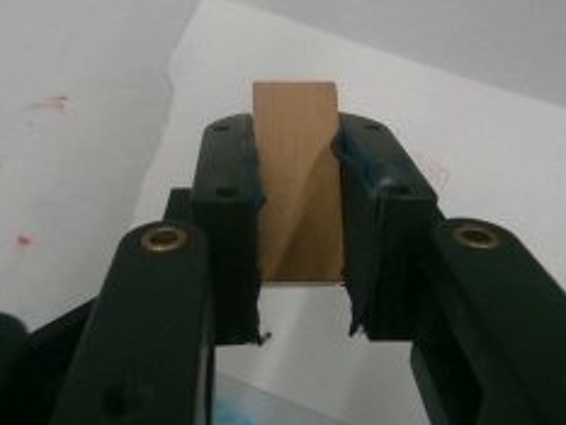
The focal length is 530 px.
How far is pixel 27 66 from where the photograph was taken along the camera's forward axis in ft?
0.531

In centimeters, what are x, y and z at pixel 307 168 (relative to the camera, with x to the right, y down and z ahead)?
(0.5, -0.8, 10.1)

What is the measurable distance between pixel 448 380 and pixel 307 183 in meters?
0.042

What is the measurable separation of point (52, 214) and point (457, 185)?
0.116 metres

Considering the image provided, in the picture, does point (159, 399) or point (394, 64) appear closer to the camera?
point (159, 399)

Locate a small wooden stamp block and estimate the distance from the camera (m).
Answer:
(297, 180), 0.100 m

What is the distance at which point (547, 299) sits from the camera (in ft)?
0.218

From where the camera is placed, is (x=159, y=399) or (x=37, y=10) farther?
(x=37, y=10)

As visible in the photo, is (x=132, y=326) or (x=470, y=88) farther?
(x=470, y=88)

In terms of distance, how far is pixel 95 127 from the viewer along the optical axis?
0.156 m

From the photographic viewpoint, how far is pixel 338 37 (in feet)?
0.544

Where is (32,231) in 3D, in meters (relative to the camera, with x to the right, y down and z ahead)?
(-0.071, 0.005, 0.147)

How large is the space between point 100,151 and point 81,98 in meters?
0.020

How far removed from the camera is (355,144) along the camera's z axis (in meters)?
0.097

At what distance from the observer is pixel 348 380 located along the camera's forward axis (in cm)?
13.7

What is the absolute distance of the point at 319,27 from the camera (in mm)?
167

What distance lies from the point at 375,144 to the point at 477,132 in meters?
0.074

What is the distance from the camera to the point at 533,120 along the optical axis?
0.158 metres
